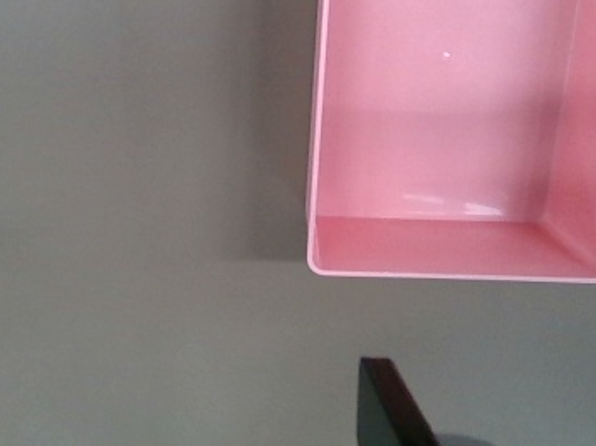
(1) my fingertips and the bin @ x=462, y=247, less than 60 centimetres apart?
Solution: yes
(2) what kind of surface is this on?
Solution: A plain, smooth grey surface
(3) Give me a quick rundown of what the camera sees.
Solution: A pink, open-topped plastic container sits at the upper right, cut off by the frame, on a plain grey surface. A dark, angular object pokes in from the bottom edge, probably part of the gripper. The rest of the view is bare.
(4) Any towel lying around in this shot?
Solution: No, no towel in view.
